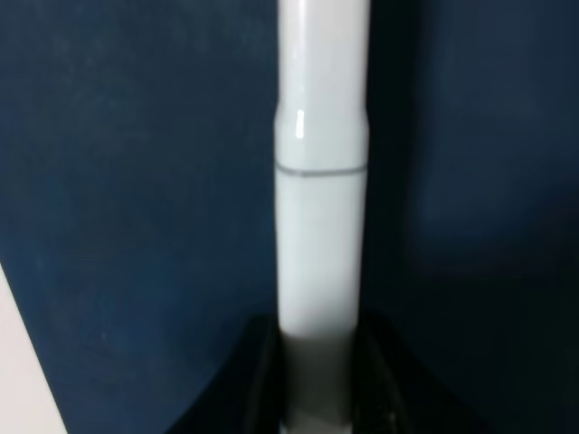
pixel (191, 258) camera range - 14.8 centimeters
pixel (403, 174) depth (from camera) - 13.0 centimeters
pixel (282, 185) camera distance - 9.8 centimeters
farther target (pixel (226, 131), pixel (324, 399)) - pixel (226, 131)
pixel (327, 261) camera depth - 9.9 centimeters
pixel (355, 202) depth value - 9.8 centimeters
